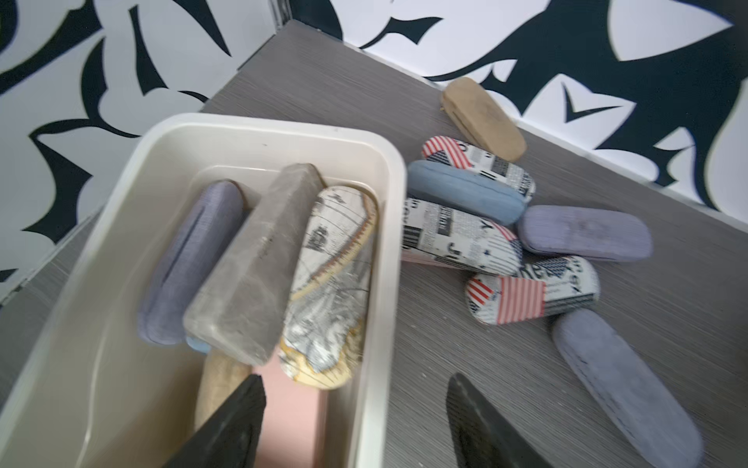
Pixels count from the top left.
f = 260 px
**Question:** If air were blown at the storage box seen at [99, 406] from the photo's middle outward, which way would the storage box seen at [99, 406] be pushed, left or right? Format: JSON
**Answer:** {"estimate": "left"}

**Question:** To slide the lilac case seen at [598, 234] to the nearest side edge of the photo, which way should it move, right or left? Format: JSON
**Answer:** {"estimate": "right"}

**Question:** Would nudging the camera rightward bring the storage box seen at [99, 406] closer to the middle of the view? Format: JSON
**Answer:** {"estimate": "no"}

